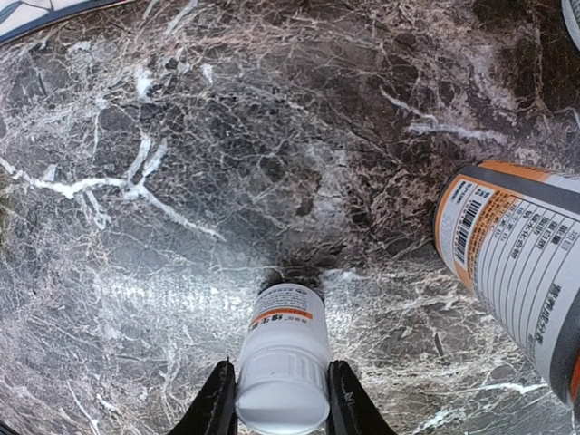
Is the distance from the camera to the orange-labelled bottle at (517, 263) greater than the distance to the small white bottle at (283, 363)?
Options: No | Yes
No

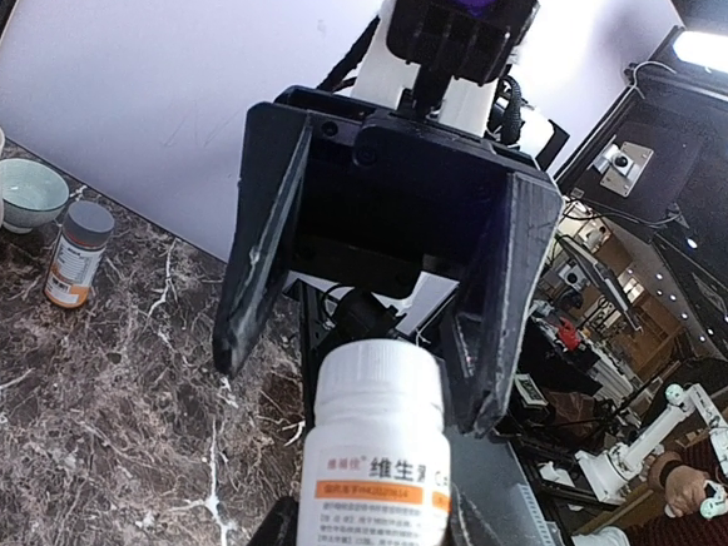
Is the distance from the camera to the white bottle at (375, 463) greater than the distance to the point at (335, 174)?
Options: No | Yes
No

